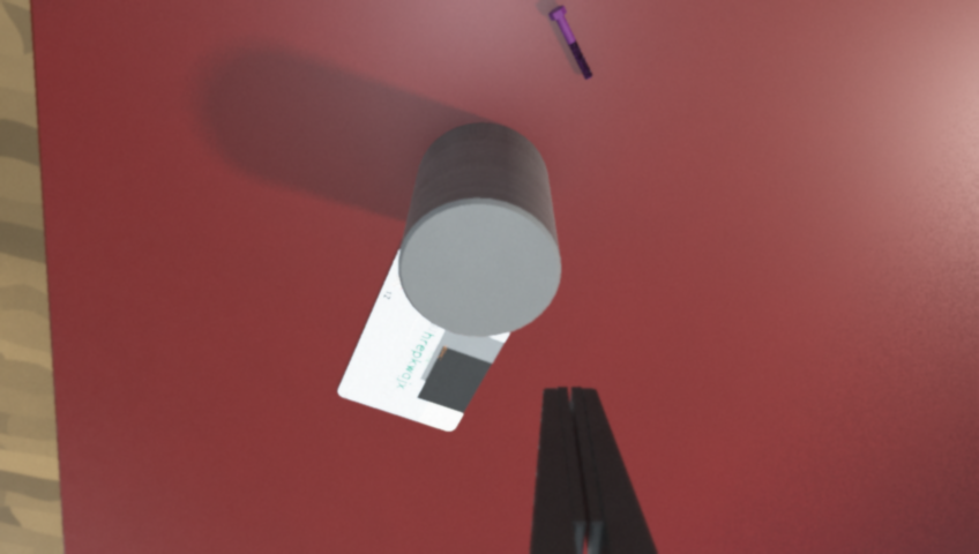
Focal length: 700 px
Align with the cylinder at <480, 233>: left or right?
left

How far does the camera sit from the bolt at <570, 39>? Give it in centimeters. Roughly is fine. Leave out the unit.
22

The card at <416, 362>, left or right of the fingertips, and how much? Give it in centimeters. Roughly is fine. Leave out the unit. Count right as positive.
-5

